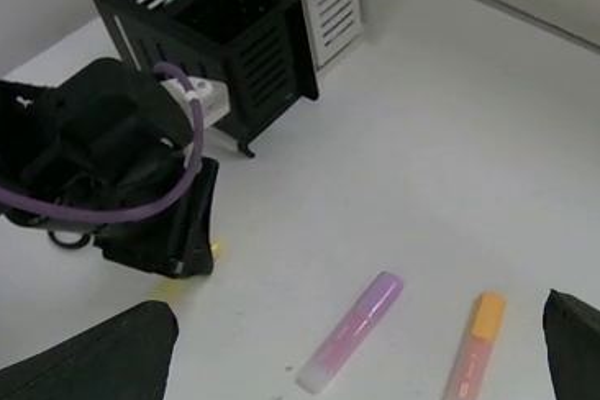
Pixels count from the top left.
I need the approach-axis distance from the fingertips to the purple marker.
A: 0.23 meters
B: 0.36 meters
A

